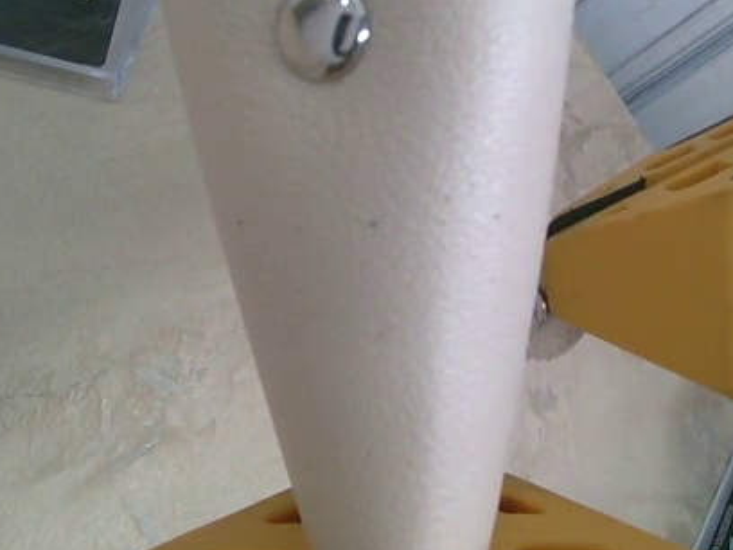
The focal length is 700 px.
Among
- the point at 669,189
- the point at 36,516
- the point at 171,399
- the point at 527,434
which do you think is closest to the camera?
the point at 669,189

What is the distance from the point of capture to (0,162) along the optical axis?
0.789ft

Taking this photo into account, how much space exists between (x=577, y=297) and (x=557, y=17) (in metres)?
0.080

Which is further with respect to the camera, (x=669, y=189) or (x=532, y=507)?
(x=669, y=189)

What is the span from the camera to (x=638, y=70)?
64.1 cm

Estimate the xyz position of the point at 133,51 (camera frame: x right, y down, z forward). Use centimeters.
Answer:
(-9.6, -9.3, 29.0)

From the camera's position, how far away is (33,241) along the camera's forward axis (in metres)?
0.237

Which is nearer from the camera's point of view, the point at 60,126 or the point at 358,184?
the point at 358,184

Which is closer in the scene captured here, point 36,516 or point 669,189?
point 669,189

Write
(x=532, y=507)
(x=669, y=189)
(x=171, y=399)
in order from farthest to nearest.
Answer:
(x=171, y=399) > (x=669, y=189) > (x=532, y=507)

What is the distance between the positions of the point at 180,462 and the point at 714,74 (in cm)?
57.3

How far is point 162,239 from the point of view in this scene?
26.7 centimetres

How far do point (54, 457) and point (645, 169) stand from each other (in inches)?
7.25

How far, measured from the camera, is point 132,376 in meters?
0.238

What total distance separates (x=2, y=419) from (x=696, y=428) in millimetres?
402

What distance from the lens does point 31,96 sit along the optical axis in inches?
10.14

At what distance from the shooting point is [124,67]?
10.97 inches

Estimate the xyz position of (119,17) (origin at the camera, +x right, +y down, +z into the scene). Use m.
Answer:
(-0.093, -0.097, 0.264)

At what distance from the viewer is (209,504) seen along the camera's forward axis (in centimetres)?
23.7

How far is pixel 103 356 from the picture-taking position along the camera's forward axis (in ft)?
0.773

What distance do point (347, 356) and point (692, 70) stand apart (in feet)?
2.180

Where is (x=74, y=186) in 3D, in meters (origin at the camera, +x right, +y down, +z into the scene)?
(-0.104, -0.032, 0.253)

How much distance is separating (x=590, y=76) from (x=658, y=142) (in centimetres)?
13.0
